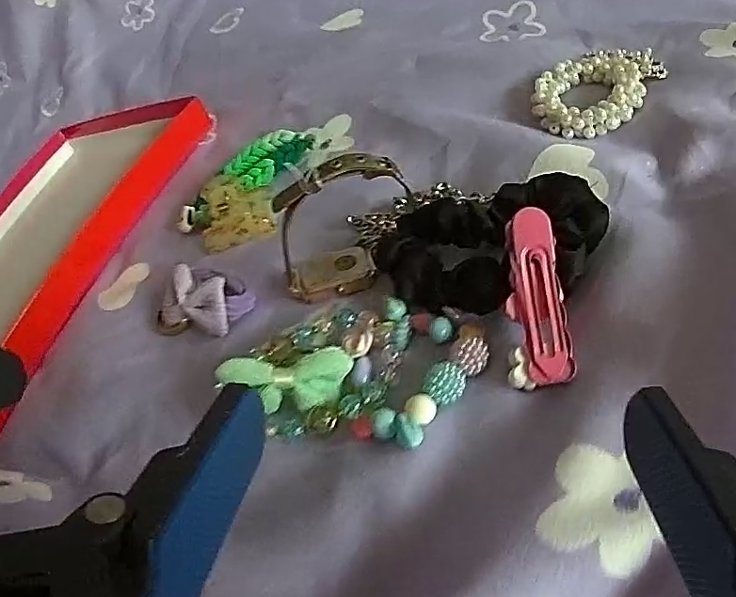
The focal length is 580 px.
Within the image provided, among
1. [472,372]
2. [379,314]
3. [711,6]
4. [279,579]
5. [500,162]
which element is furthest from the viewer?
[711,6]

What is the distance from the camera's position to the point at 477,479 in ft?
0.523

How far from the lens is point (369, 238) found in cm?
26.1

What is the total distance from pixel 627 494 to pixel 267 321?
167 millimetres

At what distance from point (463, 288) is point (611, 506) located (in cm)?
9.8

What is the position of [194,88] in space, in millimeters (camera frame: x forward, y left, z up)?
(459, 153, 175)

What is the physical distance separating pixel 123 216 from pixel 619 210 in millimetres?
295

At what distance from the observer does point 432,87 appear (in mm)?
314

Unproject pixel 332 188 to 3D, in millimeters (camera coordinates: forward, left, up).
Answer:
(296, 19, 56)

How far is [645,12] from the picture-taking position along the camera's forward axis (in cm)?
29.6

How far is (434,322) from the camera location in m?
0.208

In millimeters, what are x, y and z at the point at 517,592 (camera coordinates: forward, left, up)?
(124, -34, -72)

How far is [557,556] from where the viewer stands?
0.414 feet

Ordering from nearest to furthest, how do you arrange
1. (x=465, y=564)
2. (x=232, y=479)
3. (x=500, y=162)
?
(x=232, y=479)
(x=465, y=564)
(x=500, y=162)

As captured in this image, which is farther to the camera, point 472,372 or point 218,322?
point 218,322

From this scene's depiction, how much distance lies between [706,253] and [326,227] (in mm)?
173

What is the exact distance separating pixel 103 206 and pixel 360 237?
0.594ft

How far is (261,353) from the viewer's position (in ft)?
0.762

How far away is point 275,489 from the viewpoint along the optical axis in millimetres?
182

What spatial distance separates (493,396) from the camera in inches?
7.14

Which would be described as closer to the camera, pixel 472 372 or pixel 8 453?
pixel 472 372

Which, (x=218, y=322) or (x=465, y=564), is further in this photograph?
(x=218, y=322)

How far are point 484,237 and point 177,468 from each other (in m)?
0.160
